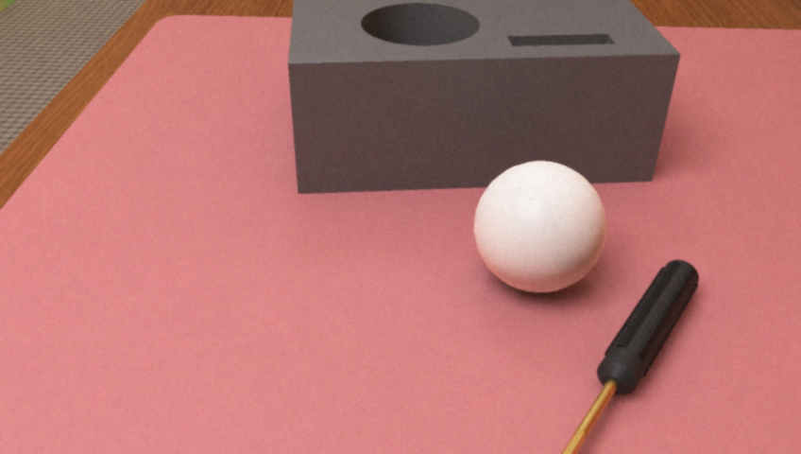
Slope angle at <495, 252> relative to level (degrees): 90
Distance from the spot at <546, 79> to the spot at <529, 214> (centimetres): 8
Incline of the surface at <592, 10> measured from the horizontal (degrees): 0
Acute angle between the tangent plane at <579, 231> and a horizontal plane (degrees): 63
